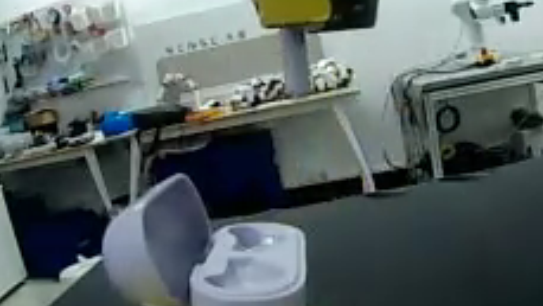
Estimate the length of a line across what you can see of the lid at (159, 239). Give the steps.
True span ≈ 2.2 cm
Edge pixels: (112, 221), (203, 256)
Apparent span = sqrt((203 - 112)^2 + (256 - 221)^2) = 97 px
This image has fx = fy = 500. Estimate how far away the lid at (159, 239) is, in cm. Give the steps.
Depth = focal length * true span / apparent span = 500 * 2.2 / 97 = 11.3 cm
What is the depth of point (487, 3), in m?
2.416
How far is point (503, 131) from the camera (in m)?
2.879
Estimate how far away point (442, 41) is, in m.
2.848
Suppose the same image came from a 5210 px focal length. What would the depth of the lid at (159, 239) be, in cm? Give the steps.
Depth = focal length * true span / apparent span = 5210 * 2.2 / 97 = 118.2 cm
